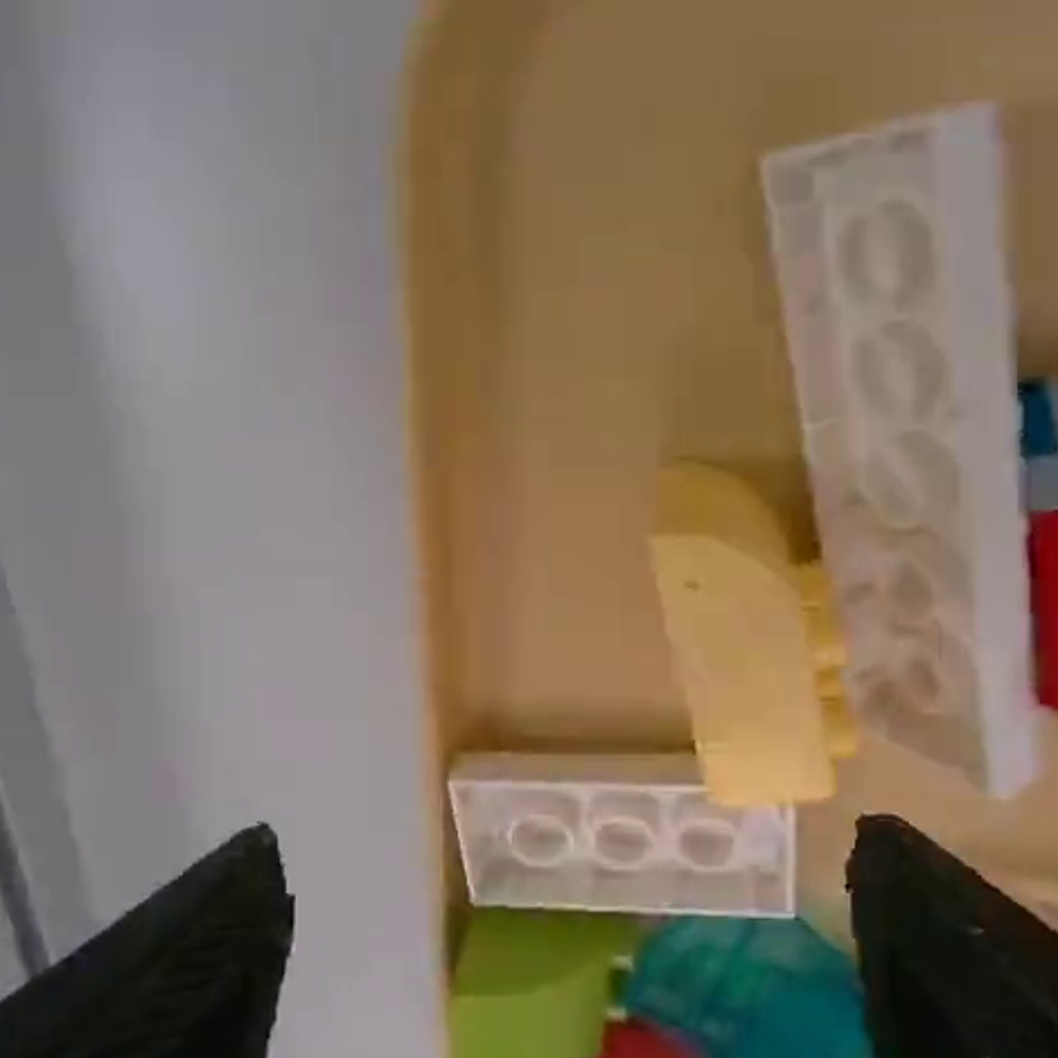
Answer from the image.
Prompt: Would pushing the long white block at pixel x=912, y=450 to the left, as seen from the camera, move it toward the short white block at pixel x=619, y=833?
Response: Yes.

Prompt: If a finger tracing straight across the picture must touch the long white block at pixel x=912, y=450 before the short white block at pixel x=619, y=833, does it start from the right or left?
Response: Right.

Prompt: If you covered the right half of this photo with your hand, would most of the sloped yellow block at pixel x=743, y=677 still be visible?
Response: No.

